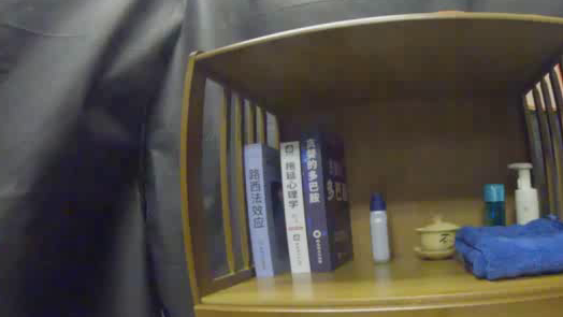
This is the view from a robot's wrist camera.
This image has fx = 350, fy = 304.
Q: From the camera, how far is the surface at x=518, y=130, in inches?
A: 24.8 in
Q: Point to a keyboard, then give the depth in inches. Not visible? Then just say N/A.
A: N/A
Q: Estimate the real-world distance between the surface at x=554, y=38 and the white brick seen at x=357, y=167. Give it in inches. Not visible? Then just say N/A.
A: N/A
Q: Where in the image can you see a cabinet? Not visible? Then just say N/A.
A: x=408, y=291
